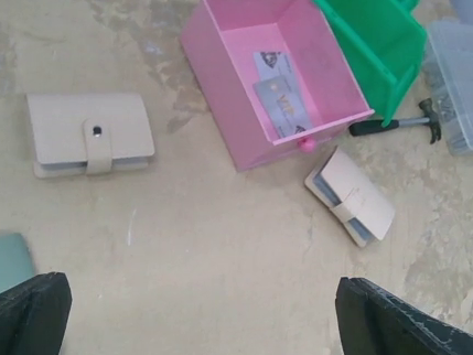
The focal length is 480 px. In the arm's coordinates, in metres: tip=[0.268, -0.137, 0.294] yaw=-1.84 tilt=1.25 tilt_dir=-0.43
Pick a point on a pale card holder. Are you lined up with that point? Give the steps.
Pale card holder: pixel (337, 181)
Where the gripper would land if lowered vertically: (67, 349)
Offset right in the picture ≈ 0.262 m
Offset up in the picture ≈ 0.186 m
Picture right, in the arm's axes = (cos(yaw), sin(yaw)) = (cos(-1.84), sin(-1.84)) = (-0.266, -0.964)
Picture up, in the arm's axes = (-sin(yaw), cos(yaw)) = (0.964, -0.266)
Move = offset right × picture right + offset up × picture up = 0.262 × (-0.266, -0.964) + 0.186 × (0.964, -0.266) = (0.110, -0.302) m
Target = tip + move = (0.268, -0.137) + (0.110, -0.302) = (0.378, -0.439) m
Length of the move = √(0.110² + (-0.302)²) = 0.321 m
Lined up (within 0.02 m)? 0.321 ≥ 0.02, so no
